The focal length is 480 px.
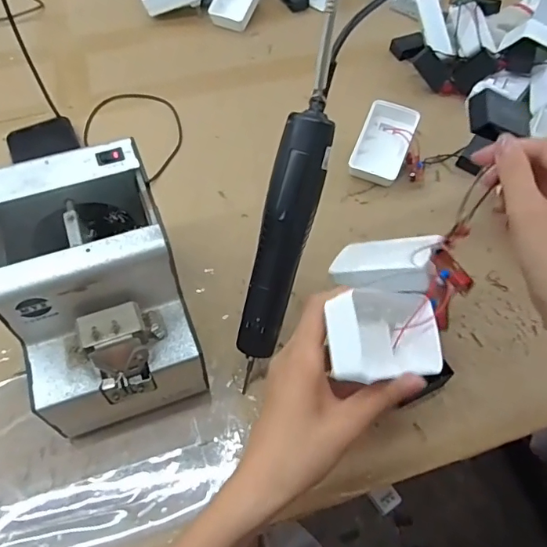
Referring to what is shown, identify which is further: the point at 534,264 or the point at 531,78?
the point at 531,78

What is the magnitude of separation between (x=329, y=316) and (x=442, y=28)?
49.5 cm

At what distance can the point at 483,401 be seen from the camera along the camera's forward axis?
0.431m

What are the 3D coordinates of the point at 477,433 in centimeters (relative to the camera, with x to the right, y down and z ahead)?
(17.4, 13.8, 42.0)

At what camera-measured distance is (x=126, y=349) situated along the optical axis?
34.7 cm

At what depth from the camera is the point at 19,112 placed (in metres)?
0.608

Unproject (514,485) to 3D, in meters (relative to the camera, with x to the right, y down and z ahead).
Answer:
(0.539, 0.477, 1.101)

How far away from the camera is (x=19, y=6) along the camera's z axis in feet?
2.413

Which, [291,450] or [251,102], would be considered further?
[251,102]

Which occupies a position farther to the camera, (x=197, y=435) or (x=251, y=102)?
(x=251, y=102)

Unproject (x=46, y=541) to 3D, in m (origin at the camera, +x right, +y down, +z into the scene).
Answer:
(-0.172, 0.203, 0.356)

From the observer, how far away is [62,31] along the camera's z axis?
2.363 ft

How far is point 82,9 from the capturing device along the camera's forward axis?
2.478 ft

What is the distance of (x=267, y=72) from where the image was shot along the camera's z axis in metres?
0.672

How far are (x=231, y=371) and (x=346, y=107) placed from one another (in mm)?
382

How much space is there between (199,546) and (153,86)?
22.54 inches

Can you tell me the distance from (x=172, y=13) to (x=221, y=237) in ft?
1.375

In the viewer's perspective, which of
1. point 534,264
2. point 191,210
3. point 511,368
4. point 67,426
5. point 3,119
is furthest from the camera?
point 3,119

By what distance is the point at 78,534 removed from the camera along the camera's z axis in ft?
1.187

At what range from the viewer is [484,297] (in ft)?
1.624

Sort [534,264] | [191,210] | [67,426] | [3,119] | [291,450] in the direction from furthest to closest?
[3,119] → [191,210] → [67,426] → [534,264] → [291,450]

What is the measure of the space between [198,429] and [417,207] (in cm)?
33.5

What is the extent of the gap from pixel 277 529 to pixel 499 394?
30.5 cm
